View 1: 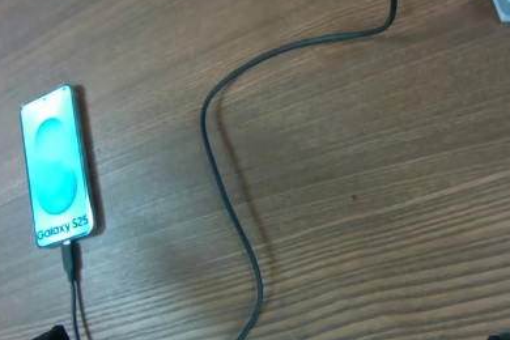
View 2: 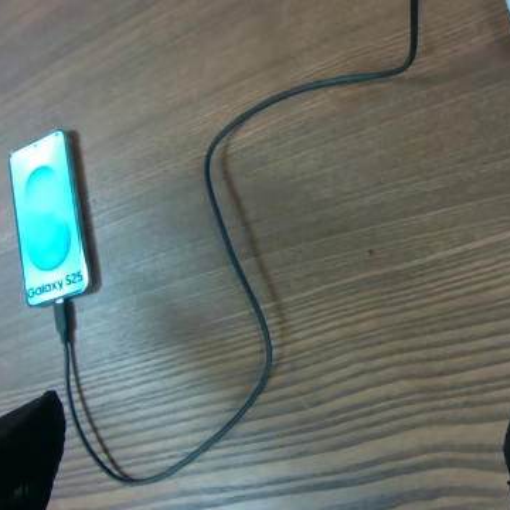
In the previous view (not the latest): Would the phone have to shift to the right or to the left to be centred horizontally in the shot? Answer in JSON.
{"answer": "right"}
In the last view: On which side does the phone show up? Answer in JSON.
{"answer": "left"}
